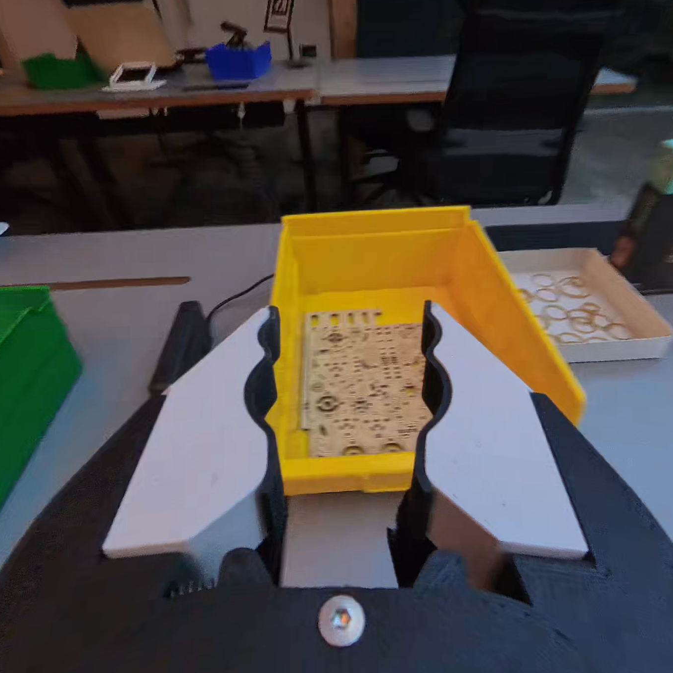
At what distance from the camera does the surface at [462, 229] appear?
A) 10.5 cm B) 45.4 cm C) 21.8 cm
B
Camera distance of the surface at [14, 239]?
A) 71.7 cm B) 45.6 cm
A
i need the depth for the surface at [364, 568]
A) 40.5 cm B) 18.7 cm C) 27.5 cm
C
